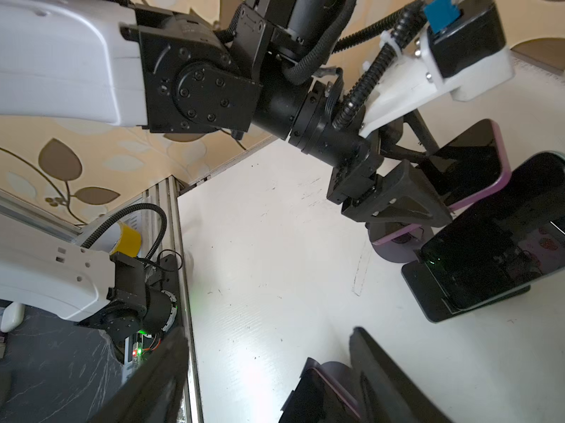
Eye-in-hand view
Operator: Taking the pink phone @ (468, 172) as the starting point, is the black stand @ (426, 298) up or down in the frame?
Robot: down
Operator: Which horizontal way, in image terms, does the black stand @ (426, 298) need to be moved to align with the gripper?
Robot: left
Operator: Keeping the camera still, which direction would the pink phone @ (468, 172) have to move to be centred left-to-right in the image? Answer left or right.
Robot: left
